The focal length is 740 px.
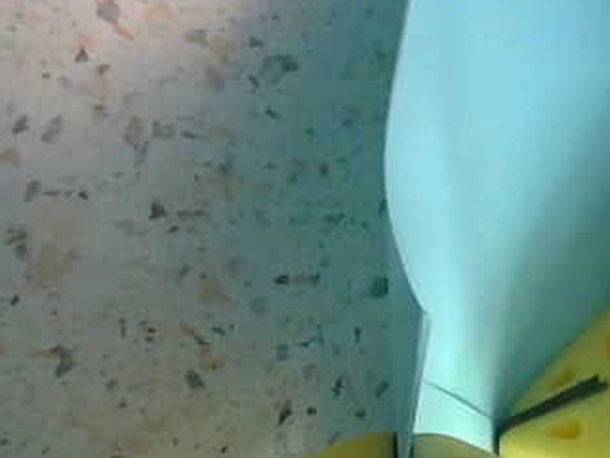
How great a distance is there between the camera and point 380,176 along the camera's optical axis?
110mm

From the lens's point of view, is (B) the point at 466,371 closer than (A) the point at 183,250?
No

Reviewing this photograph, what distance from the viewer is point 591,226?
0.14 m

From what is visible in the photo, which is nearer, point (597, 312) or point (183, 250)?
point (183, 250)

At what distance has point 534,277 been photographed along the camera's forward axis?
13.0cm

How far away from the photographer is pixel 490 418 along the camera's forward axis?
0.417 ft

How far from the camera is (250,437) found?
0.11 m

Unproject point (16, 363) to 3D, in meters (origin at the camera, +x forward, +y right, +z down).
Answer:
(0.088, -0.032, 0.015)

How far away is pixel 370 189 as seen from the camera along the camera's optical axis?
110 millimetres

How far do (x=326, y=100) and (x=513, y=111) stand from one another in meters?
0.04

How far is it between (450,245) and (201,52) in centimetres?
5.0

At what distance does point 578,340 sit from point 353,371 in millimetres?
50

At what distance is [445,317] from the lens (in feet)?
0.39

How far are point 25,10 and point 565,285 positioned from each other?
0.328ft

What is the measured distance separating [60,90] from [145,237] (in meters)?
0.02

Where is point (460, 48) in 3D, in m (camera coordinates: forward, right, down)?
(0.113, 0.024, -0.028)

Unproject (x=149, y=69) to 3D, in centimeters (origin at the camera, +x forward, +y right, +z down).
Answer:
(9.0, -1.8, -1.9)

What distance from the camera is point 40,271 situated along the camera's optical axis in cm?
8.8

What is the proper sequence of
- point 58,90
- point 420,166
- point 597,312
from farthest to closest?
point 597,312, point 420,166, point 58,90

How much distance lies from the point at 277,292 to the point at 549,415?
54 millimetres

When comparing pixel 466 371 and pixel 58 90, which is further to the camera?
pixel 466 371

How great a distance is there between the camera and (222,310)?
0.329ft

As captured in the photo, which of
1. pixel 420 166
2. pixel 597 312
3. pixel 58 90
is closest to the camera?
pixel 58 90
